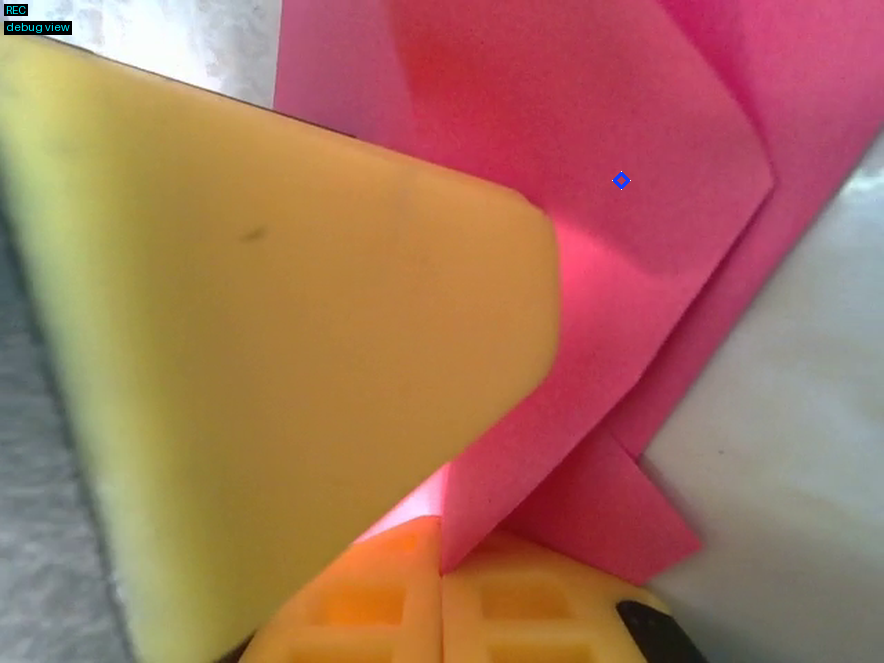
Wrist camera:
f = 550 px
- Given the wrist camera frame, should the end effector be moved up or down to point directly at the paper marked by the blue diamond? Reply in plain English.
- Needs to go up.
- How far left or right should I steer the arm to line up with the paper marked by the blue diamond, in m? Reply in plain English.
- It's 0.017 m right.
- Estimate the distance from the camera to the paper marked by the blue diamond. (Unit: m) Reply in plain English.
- About 0.052 m.
